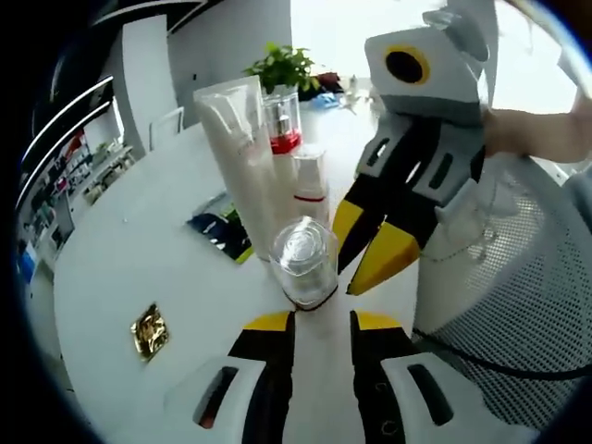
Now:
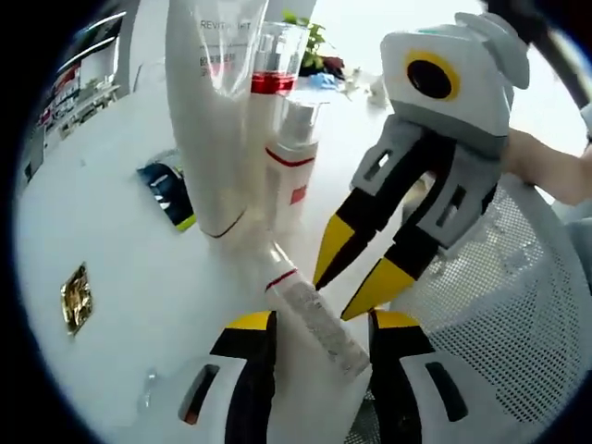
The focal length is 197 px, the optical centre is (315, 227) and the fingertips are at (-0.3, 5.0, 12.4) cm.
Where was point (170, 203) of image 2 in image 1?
[225, 243]
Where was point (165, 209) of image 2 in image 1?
[222, 249]
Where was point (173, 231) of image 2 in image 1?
[232, 265]
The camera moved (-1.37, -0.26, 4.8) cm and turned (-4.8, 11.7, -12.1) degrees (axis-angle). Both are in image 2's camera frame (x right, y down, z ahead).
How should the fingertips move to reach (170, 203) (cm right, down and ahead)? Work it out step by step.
Same point in image 1: (225, 243)
Lens distortion: too large to triangulate
Depth ≈ 16.4 cm
Right of the camera ≈ -15.3 cm
Down from the camera ≈ -2.6 cm
From the fingertips = (right, down, depth) − fingertips = (-15.3, -2.6, 16.4) − (-0.3, 5.0, 12.4) = (-15.0, -7.6, 4.0) cm
Between the fingers? no
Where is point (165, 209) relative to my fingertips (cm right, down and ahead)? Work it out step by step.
Same point in image 1: (222, 249)
Lens distortion: too large to triangulate
Depth ≈ 15.8 cm
Right of the camera ≈ -15.5 cm
Down from the camera ≈ -1.9 cm
From the fingertips = (right, down, depth) − fingertips = (-15.5, -1.9, 15.8) − (-0.3, 5.0, 12.4) = (-15.2, -6.9, 3.4) cm
Between the fingers? no
